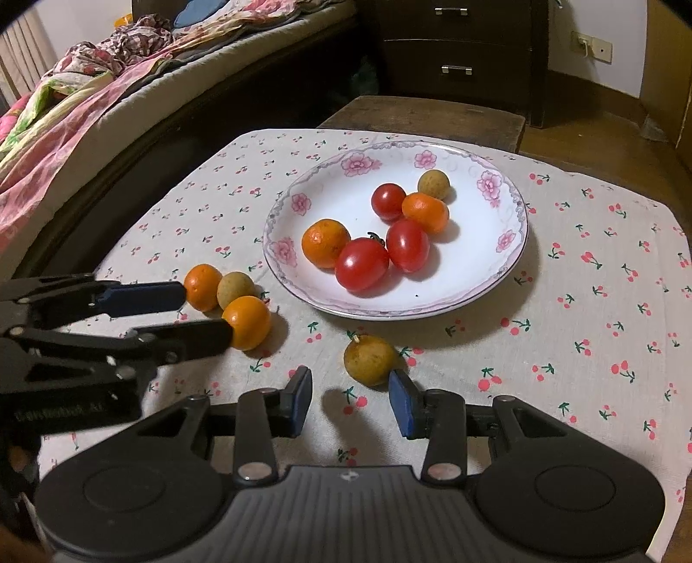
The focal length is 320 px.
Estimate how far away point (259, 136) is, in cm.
41.4
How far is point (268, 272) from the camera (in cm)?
24.8
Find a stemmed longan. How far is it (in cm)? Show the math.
Position in the image: (370, 359)
Endpoints: (356, 380), (382, 338)
Apparent span = sqrt((382 - 356)^2 + (380 - 338)^2) = 49 px
True span ≈ 2.6 cm
Distance = focal length * true span / apparent span = 320 * 2.6 / 49 = 17.0 cm
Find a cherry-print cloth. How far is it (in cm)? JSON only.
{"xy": [583, 328], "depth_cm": 16.4}
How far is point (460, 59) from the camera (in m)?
0.707
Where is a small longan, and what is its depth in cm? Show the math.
Position in the image: (235, 287)
Endpoints: (216, 295), (252, 279)
Apparent span = sqrt((252 - 216)^2 + (295 - 279)^2) = 39 px
True span ≈ 2.8 cm
Distance = focal length * true span / apparent span = 320 * 2.8 / 39 = 23.0 cm
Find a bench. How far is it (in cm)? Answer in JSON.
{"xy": [432, 119], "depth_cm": 37.3}
